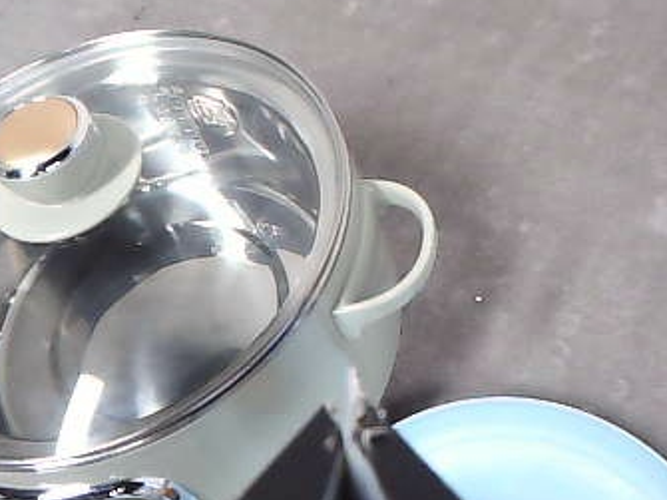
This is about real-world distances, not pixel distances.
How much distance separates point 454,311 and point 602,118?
0.530 ft

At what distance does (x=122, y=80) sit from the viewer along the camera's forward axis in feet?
1.528

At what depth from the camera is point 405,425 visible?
1.441ft

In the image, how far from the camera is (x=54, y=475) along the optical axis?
0.343 metres

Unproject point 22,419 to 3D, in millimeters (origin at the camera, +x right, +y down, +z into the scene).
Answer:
(-156, 85, 456)

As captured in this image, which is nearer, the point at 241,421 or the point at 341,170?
the point at 241,421

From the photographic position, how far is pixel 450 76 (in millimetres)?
602

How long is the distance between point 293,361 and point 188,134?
0.551ft

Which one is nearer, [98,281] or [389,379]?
[389,379]

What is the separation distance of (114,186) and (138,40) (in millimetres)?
118

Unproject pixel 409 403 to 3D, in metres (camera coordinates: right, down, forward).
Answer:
(0.040, 0.081, 0.473)

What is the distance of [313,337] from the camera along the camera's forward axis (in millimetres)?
370

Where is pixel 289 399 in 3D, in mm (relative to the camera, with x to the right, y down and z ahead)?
(-18, 62, 374)

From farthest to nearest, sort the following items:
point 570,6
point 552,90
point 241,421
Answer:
point 570,6 > point 552,90 > point 241,421

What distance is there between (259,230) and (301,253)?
35 millimetres

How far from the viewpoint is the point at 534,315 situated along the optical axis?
19.13 inches

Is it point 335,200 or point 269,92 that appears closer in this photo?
point 335,200

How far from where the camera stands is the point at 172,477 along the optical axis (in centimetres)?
35.7

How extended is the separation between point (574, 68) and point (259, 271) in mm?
248

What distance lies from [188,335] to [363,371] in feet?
0.417

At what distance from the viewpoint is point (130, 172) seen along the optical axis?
37.6cm

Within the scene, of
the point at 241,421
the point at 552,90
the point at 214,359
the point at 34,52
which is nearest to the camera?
the point at 241,421

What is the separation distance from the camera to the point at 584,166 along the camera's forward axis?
53.5cm
